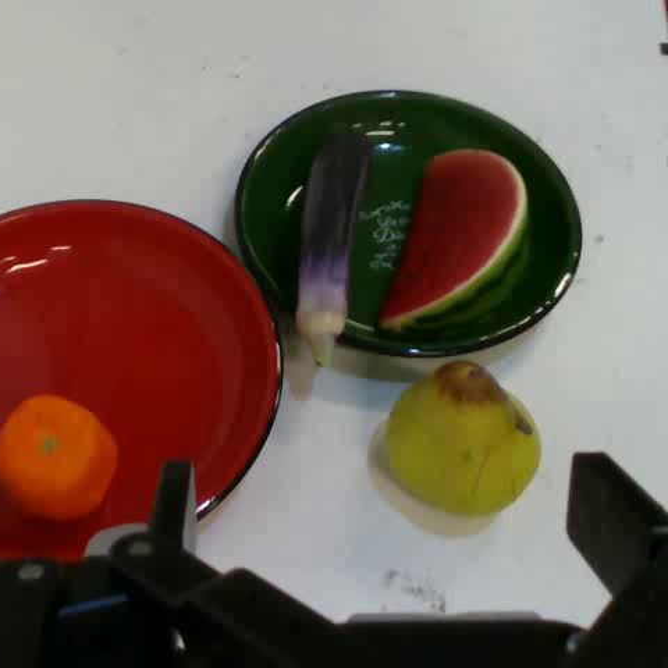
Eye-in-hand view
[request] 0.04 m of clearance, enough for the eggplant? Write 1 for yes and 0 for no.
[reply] 1
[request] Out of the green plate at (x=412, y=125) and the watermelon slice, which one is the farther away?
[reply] green plate
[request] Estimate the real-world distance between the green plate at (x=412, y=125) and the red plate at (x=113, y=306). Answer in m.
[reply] 0.259
